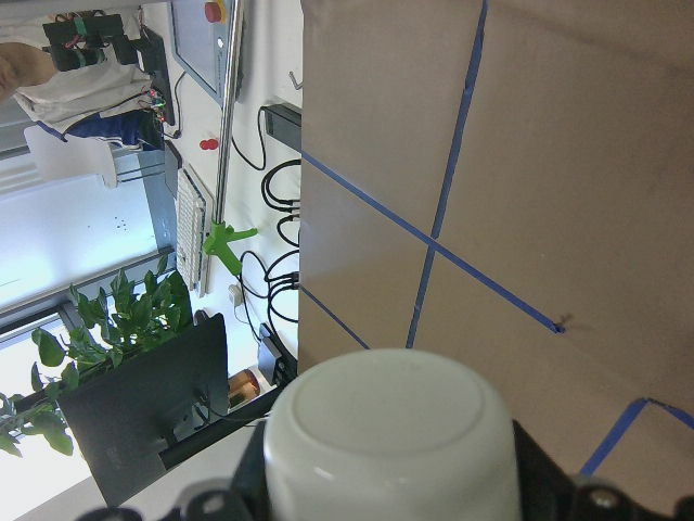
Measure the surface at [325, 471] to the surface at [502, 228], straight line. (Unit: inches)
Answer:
roughly 15.8 in
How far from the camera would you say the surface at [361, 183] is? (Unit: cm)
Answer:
The surface at [361, 183] sits about 60.4 cm away.
